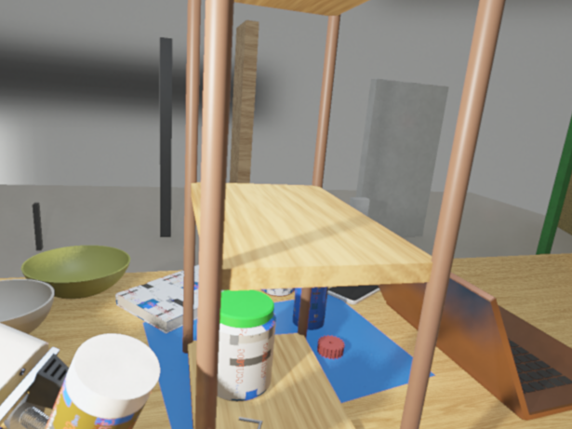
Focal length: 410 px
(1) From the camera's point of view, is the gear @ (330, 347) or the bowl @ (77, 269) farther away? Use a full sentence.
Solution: Measured from the camera, the farther of the bowl @ (77, 269) and the gear @ (330, 347) is the bowl.
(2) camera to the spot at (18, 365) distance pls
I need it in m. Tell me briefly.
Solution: The spot at (18, 365) is at a depth of 0.259 m.
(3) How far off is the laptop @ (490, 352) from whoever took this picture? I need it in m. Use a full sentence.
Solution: Relative to the camera, the laptop @ (490, 352) sits at a depth of 0.505 m.
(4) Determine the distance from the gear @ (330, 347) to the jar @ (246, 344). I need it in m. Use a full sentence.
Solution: Measured in 3D, the distance from the gear @ (330, 347) to the jar @ (246, 344) is 0.200 m.
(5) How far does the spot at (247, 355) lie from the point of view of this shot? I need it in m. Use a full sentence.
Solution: The camera is separated from the spot at (247, 355) by 0.470 m.
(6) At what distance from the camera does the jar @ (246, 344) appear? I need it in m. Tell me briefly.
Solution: From the lens, the jar @ (246, 344) is about 0.466 m away.
